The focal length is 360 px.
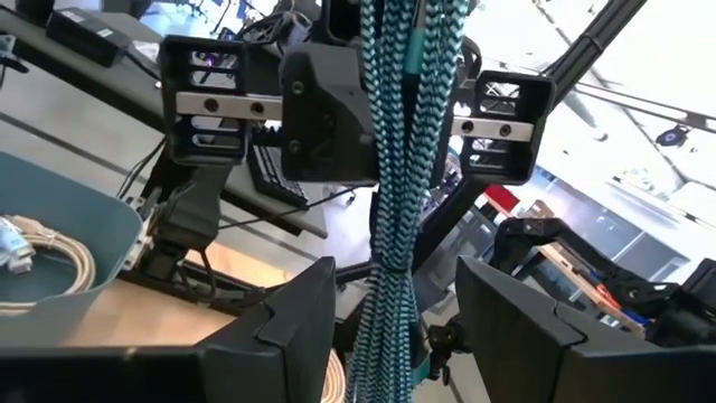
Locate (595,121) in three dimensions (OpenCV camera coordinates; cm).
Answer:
(288.6, -102.8, 441.5)

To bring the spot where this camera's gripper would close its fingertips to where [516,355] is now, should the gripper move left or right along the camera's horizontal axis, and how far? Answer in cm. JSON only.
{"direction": "right", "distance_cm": 2.1}

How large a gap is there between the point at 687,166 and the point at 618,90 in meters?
1.239

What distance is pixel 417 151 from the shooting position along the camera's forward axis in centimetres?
9.5

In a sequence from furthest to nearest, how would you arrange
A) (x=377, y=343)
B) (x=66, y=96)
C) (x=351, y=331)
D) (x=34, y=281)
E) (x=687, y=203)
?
(x=687, y=203) → (x=66, y=96) → (x=351, y=331) → (x=34, y=281) → (x=377, y=343)

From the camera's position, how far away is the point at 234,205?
0.844 m

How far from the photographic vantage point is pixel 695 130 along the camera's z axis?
3801mm

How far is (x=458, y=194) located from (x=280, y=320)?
56.4cm

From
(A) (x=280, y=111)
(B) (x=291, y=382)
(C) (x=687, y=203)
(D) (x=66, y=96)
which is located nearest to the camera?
(B) (x=291, y=382)

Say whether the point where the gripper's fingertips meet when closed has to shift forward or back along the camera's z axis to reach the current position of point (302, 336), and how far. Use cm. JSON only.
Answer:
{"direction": "back", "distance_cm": 4.2}

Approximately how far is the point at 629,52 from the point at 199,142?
4929mm

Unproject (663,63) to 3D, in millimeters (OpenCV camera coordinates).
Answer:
(3012, -1410, 3564)

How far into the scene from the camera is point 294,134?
15.4 centimetres

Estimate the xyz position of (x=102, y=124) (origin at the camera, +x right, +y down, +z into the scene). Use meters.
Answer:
(-1.580, -0.490, 2.191)

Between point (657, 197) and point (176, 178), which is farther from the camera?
point (657, 197)

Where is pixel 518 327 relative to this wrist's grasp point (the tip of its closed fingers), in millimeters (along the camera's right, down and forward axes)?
(21, 5, -38)

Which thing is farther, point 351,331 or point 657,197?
point 657,197

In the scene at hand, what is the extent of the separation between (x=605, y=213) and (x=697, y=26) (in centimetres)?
220.9

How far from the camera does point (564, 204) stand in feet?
15.591

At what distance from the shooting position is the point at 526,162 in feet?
0.635

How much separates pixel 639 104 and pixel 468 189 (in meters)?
4.536

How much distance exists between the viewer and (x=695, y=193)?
421.9cm

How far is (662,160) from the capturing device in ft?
14.222

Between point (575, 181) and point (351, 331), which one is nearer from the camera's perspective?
point (351, 331)

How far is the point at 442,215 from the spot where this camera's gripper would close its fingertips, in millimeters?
518

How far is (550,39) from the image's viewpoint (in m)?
3.897

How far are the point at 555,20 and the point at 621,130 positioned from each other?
1627mm
